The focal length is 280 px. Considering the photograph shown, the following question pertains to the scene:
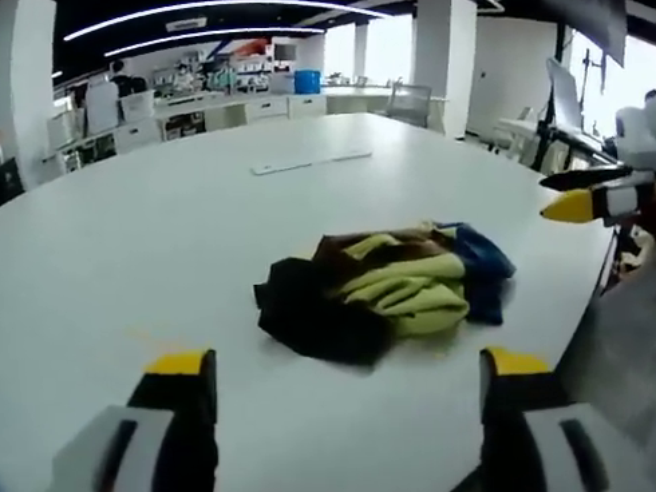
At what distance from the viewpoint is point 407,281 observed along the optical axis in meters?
0.23

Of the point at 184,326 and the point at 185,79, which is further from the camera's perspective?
the point at 185,79

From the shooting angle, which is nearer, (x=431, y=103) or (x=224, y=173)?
(x=224, y=173)

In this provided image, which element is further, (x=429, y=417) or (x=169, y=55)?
(x=169, y=55)

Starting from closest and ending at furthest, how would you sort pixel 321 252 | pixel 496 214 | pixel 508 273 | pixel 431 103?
1. pixel 321 252
2. pixel 508 273
3. pixel 496 214
4. pixel 431 103

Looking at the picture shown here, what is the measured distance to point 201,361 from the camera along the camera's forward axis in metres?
0.09

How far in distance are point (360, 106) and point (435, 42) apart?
7.003ft

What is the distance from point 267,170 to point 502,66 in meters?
5.41

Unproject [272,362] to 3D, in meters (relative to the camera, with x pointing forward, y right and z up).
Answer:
(0.218, -0.047, -0.097)

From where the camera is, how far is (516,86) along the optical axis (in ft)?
11.72

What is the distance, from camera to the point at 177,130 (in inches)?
159.46

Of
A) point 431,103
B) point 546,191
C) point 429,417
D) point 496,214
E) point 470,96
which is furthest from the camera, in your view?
point 470,96

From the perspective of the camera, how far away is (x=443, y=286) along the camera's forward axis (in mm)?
232

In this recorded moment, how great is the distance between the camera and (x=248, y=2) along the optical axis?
144.00 inches

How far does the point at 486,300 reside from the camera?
24.9cm

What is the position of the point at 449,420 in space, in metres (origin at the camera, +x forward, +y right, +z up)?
(0.167, 0.088, -0.132)

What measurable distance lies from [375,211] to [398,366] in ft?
0.88

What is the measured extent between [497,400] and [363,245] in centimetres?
18.0

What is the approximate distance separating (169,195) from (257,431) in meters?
0.48

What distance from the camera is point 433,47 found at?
11.795ft

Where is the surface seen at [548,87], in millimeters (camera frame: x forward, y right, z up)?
(3079, 3667, 2648)

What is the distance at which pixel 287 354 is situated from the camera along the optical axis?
0.739 ft

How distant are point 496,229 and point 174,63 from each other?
7.24 metres
